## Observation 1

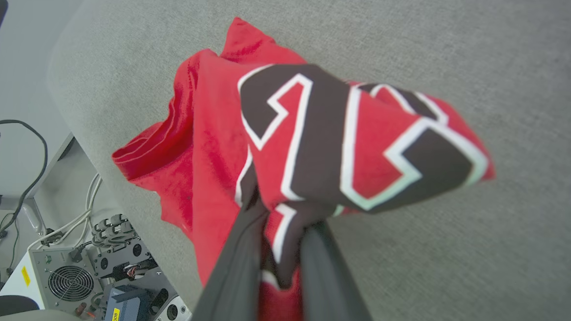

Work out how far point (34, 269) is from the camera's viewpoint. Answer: 53.5 cm
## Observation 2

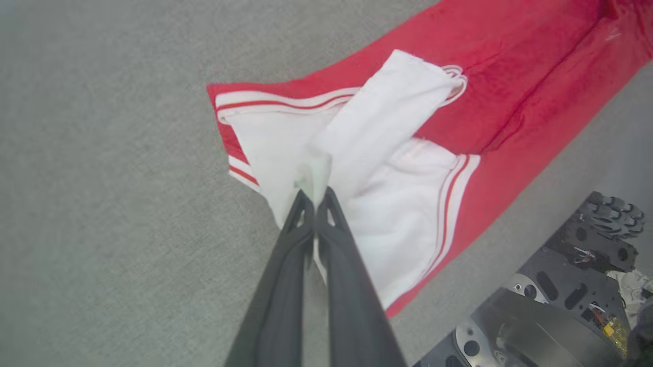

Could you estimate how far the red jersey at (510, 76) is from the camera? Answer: 23.3 cm
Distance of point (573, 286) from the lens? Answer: 48.2 cm
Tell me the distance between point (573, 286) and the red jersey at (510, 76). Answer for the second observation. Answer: 52.6 cm
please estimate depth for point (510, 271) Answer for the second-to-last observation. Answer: 12.7 cm
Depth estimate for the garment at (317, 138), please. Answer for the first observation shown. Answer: 6.7 cm
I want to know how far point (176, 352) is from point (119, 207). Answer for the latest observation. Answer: 12.2 cm
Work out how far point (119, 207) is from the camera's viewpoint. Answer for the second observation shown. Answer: 19.2 cm
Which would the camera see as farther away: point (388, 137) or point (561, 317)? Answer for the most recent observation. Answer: point (561, 317)
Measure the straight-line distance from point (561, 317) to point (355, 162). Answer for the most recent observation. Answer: 38.9 cm
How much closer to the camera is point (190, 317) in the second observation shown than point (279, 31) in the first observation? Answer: 2.9 cm
